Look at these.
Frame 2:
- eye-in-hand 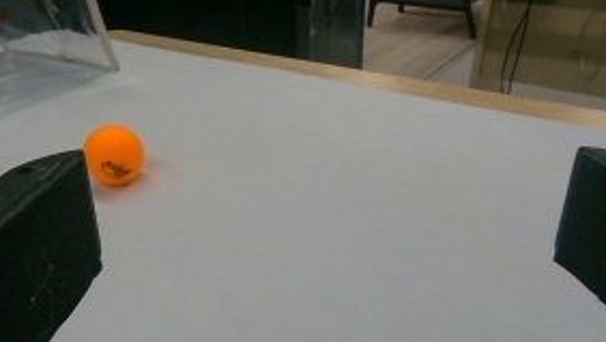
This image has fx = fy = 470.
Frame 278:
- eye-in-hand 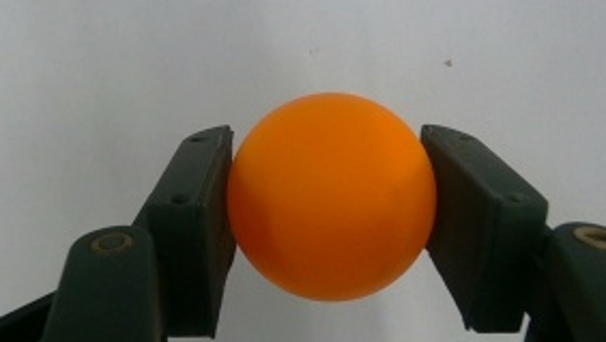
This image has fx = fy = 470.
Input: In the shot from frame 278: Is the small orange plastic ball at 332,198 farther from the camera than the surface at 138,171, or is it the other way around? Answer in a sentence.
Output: The surface at 138,171 is deeper.
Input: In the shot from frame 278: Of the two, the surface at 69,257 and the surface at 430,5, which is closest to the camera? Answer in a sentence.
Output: The surface at 69,257 is closer.
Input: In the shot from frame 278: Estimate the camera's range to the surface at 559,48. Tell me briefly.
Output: Looks like 0.159 m.
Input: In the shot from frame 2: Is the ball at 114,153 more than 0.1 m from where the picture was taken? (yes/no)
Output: yes
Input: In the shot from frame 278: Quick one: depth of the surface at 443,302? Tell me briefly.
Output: Approximately 0.168 m.
